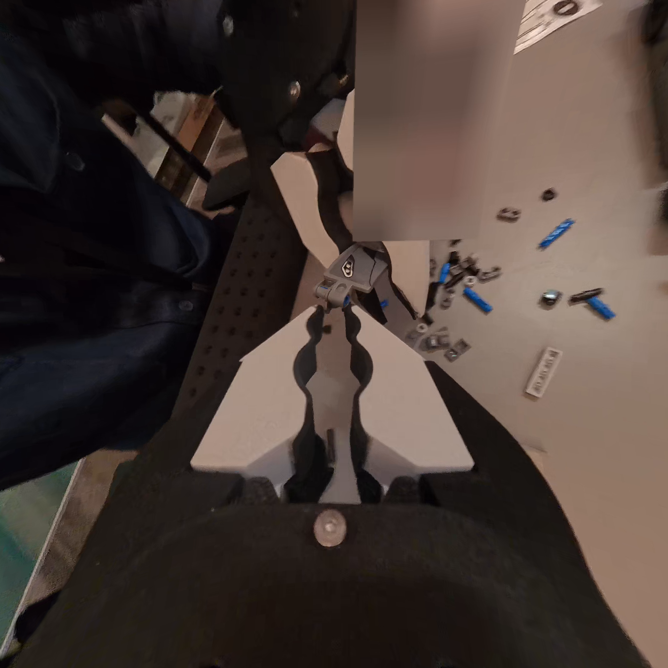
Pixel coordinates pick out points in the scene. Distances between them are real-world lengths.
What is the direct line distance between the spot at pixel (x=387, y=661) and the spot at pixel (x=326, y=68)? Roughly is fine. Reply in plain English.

Between the spot at pixel (x=387, y=661) and the spot at pixel (x=326, y=68), the distance is 16 cm.

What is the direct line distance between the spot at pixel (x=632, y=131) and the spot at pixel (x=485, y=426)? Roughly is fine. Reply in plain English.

Between the spot at pixel (x=632, y=131) and the spot at pixel (x=485, y=426), the distance is 27 cm.

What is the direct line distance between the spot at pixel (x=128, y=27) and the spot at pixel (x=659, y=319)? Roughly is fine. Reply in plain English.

Between the spot at pixel (x=128, y=27) and the spot at pixel (x=659, y=319), the distance is 48 cm.

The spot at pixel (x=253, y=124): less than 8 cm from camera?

no

